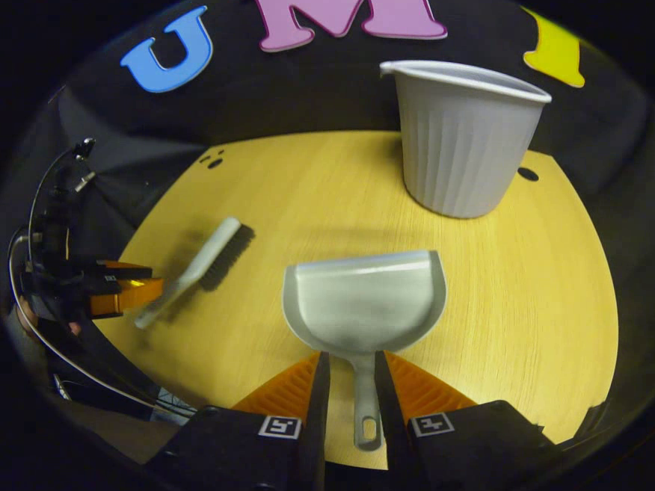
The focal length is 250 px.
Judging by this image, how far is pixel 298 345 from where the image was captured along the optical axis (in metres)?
0.274

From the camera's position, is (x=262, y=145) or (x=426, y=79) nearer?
(x=426, y=79)

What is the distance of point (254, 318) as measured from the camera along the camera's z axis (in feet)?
1.019

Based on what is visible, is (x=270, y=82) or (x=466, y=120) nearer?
(x=466, y=120)

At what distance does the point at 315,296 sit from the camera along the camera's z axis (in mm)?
300

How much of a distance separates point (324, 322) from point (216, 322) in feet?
0.566

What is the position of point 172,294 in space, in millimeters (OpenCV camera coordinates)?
(-227, 77, 287)

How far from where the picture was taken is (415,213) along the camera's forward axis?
0.361m

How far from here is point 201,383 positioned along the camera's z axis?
0.847 feet

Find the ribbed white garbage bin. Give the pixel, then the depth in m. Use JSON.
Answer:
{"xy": [467, 140], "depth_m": 0.212}

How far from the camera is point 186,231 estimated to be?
0.475 meters

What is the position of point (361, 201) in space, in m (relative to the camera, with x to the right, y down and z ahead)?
(0.058, -0.087, 0.404)

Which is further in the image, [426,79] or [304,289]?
[304,289]

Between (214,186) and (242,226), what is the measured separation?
0.838 feet

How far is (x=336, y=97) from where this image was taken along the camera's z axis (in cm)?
47.6

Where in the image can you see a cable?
(28, 225)

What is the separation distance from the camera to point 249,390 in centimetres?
24.5

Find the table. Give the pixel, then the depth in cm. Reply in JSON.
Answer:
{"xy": [527, 279], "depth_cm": 24.4}

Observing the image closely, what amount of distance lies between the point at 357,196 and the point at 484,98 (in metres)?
0.287

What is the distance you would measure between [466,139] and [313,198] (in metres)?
0.290

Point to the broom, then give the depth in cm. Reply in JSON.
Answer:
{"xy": [197, 270], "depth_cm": 31.5}

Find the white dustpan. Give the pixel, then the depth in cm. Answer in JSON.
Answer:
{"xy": [365, 300], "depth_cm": 28.2}
